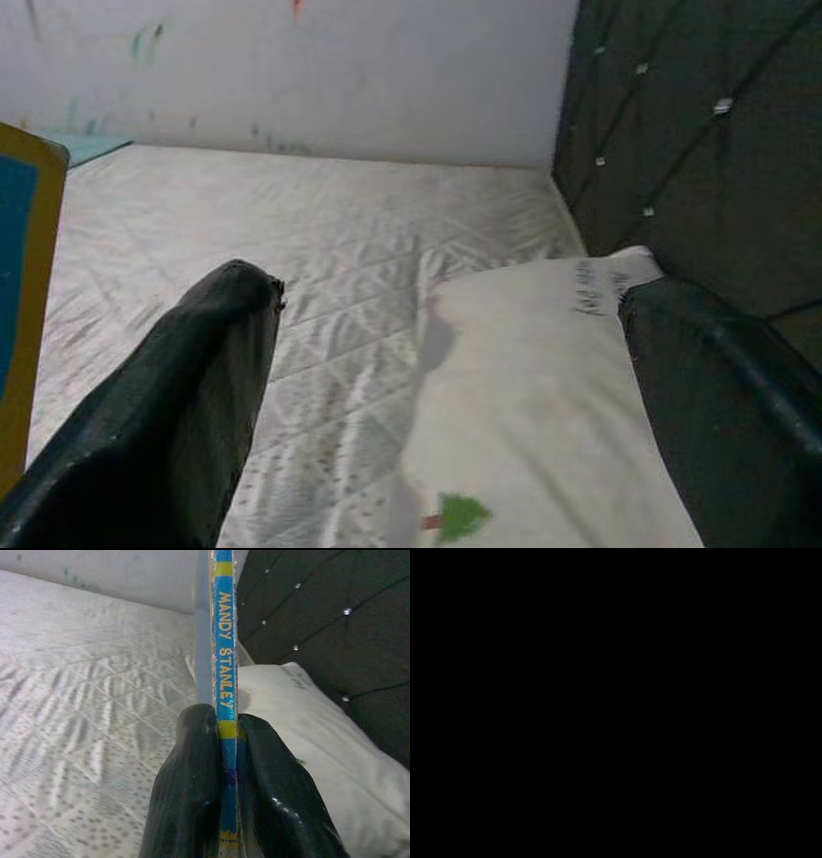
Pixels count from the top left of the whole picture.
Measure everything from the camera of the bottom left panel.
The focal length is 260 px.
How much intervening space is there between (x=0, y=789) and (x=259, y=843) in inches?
20.06

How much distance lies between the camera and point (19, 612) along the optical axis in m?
0.904

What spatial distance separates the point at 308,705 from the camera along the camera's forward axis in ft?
1.984

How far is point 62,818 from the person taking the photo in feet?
1.360

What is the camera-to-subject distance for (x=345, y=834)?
42.3 cm

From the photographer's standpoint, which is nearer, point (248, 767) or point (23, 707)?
point (248, 767)

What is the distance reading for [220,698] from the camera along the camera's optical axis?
89 millimetres

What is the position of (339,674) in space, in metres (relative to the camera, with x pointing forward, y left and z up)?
(0.739, -0.371, 0.081)

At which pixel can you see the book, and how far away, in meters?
(224, 697), 0.089 meters

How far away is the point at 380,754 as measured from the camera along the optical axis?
53.4 cm

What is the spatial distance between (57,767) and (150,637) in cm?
70.4

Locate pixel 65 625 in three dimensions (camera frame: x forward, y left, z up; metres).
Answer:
(0.933, 0.511, 0.280)

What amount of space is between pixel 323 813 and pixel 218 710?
4.3cm

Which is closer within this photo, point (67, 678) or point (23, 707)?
point (23, 707)

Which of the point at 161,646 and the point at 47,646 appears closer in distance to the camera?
the point at 47,646

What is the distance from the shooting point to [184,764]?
6.5 cm

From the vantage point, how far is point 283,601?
3.303ft

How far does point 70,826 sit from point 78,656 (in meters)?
0.543
